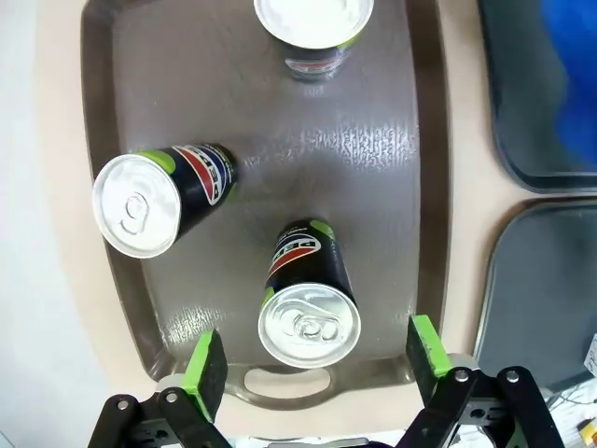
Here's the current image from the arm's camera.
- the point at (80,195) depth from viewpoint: 26.9 centimeters
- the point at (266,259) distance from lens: 28.3 centimeters
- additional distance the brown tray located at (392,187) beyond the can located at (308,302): 9.8 centimeters
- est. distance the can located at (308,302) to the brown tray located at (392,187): 14.0 centimeters
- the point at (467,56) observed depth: 22.6 centimeters
